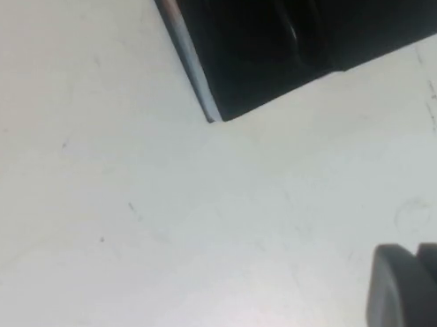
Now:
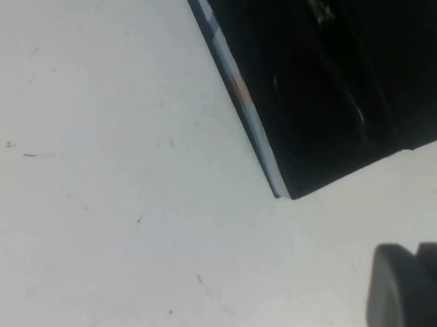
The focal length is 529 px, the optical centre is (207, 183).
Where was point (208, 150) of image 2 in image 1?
[136, 69]
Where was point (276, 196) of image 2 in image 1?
[209, 121]
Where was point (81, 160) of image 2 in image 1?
out of view
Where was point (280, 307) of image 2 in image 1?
[211, 232]
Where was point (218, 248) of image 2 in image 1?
[148, 174]
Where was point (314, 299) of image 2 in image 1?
[245, 224]
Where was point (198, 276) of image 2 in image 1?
[127, 203]
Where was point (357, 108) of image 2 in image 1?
[291, 25]
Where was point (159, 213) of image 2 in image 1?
[83, 137]
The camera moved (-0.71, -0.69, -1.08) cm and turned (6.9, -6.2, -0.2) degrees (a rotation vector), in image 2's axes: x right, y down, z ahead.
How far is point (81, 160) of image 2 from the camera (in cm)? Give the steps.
Match in image 1: out of view, so can't triangulate
Estimated depth ≈ 28.8 cm
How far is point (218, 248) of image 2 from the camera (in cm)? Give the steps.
Match in image 1: (148, 174)
Lens distortion: small
Without the rotation = (148, 174) rotated by (-6.9, 6.2, 0.2) degrees = (205, 238)
Parallax in x = 205 - 218 = -13 px
Pixels from centre = 205 - 207 = -2 px
Depth = (focal length × move right - pixels from centre × move ahead) / parallax = (529 × (-0.71) - (-2) × (-1.08)) / (-13) = (-375.59 - 2.16) / (-13) = -377.75 / (-13) = 29.1 cm
